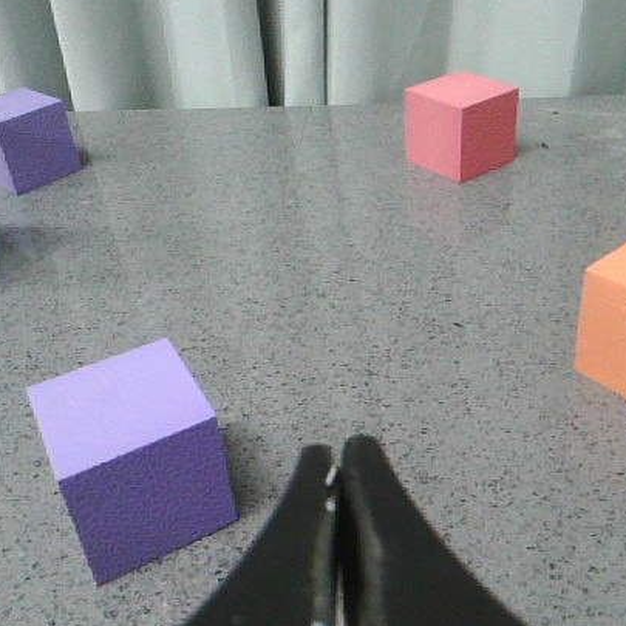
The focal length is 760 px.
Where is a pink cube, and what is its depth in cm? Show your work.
Pixel: (461, 115)
Endpoints: (407, 126), (515, 126)
Apparent span = 515 - 407 = 108 px
Actual span ≈ 8.2 cm
Distance from the camera = focal length × actual span / apparent span = 760 × 8.2 / 108 = 57.7 cm
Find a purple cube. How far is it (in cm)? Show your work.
Pixel: (19, 132)
Endpoints: (5, 92), (37, 186)
Apparent span = √((37 - 5)² + (186 - 92)²) = 99 px
Actual span ≈ 8.1 cm
Distance from the camera = focal length × actual span / apparent span = 760 × 8.1 / 99 = 62.2 cm
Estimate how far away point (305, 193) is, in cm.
58.0
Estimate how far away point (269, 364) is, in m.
0.41
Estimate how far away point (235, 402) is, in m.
0.39
